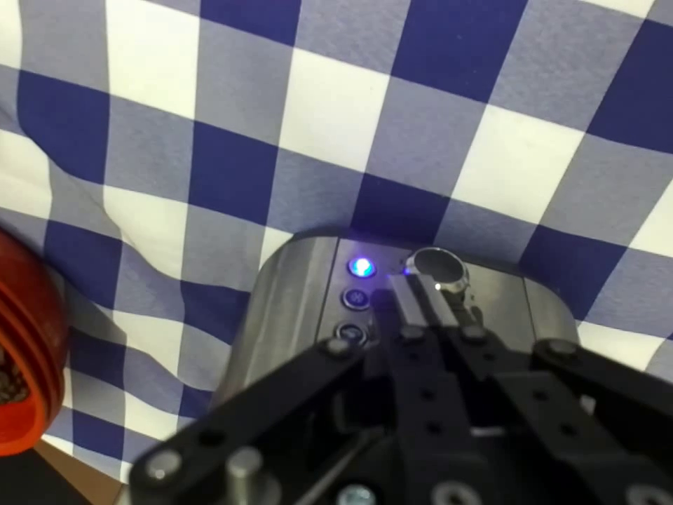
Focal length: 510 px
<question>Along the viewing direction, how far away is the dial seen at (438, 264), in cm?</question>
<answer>20.5 centimetres</answer>
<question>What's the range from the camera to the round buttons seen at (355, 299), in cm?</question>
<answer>20.0 centimetres</answer>
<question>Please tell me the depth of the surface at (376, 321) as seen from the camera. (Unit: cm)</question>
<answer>15.1 centimetres</answer>
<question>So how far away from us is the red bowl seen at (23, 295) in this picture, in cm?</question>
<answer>24.4 centimetres</answer>
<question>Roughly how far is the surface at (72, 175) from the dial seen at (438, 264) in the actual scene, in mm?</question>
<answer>186 millimetres</answer>
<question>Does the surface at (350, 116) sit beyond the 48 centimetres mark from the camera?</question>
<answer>No</answer>
